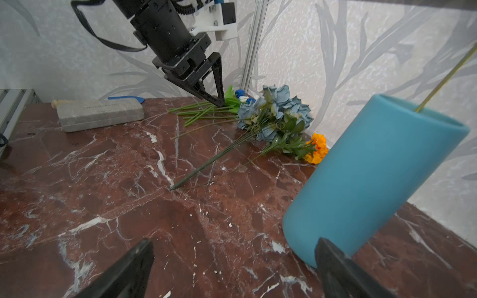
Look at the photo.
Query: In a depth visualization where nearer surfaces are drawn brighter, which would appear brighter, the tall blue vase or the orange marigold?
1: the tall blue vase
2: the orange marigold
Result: 1
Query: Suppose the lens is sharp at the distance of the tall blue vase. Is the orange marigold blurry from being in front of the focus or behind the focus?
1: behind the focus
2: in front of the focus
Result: 1
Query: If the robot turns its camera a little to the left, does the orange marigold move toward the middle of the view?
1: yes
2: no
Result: 2
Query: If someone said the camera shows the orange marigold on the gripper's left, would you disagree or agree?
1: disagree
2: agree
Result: 1
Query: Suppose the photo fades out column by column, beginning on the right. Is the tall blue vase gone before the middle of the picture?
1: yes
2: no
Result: 1
